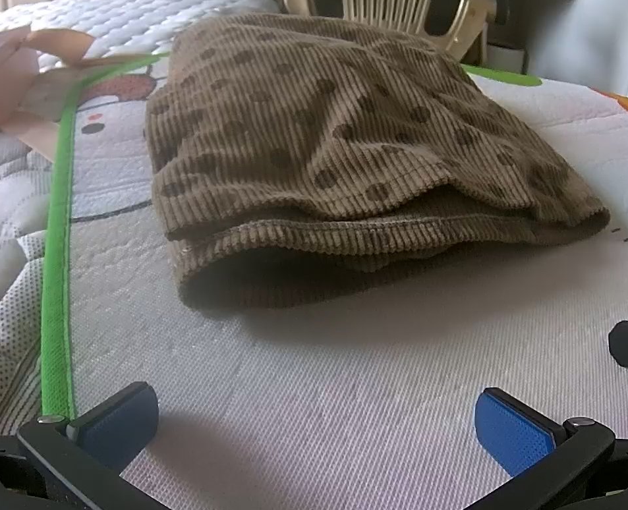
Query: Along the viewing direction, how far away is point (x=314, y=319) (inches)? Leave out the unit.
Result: 7.8
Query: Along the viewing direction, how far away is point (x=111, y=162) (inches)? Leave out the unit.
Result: 11.5
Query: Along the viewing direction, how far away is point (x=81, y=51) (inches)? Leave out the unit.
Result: 18.2
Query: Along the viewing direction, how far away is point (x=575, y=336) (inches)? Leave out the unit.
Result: 7.7
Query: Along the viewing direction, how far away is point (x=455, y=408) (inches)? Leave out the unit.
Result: 6.6
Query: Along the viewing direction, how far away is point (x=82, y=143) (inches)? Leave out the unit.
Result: 12.0
